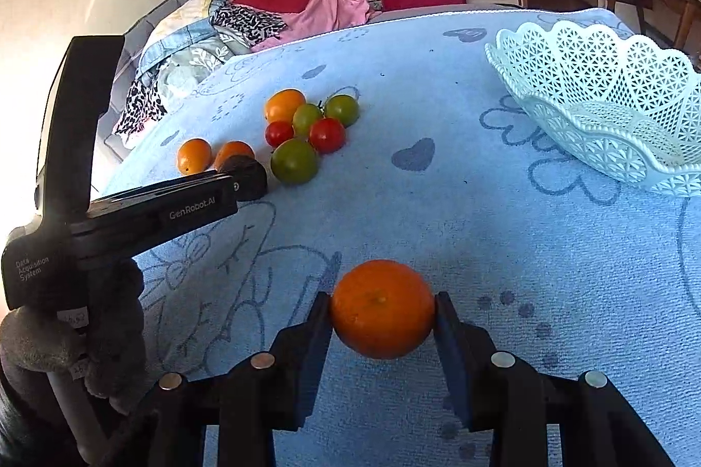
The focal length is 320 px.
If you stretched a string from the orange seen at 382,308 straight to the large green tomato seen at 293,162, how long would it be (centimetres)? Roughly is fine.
About 15 cm.
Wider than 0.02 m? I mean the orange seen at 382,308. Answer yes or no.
Yes.
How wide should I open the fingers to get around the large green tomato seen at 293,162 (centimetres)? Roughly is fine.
About 3 cm.
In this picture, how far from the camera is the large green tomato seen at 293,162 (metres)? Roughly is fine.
About 0.22 m.
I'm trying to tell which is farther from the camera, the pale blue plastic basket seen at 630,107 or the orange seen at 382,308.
The pale blue plastic basket.
